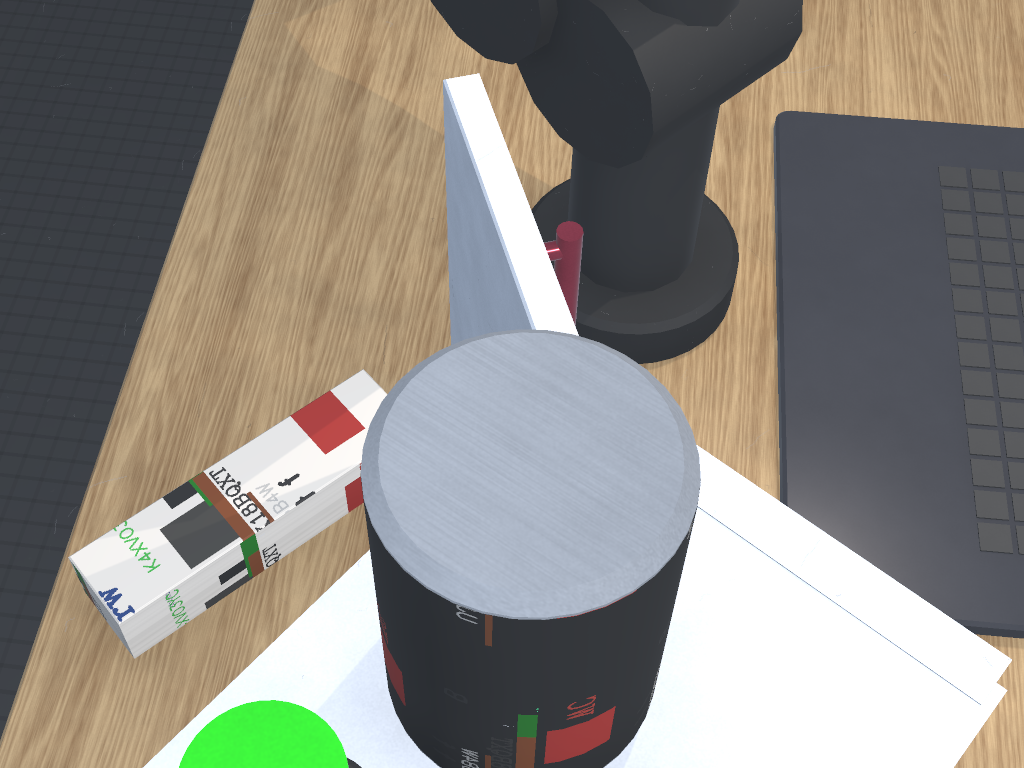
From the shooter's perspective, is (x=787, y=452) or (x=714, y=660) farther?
(x=787, y=452)

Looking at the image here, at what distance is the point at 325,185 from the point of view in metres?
0.87

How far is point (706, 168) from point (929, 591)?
0.24m

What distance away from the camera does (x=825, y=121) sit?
89.1 cm

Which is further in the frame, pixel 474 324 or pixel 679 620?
pixel 474 324

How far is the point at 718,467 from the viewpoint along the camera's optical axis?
441 mm

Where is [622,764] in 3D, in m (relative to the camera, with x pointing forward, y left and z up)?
(0.387, -0.029, -0.101)

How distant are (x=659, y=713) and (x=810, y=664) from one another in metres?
0.04

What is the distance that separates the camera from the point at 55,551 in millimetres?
1464

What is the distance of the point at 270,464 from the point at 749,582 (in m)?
0.35

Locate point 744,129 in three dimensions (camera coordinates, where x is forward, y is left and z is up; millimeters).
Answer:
(903, -145, 159)

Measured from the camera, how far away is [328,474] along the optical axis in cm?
70.7

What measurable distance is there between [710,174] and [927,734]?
536 mm

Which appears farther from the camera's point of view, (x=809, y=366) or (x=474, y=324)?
(x=809, y=366)

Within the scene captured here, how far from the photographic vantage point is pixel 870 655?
0.41 meters

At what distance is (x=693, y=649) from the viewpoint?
406mm

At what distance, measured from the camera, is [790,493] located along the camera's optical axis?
0.74 m
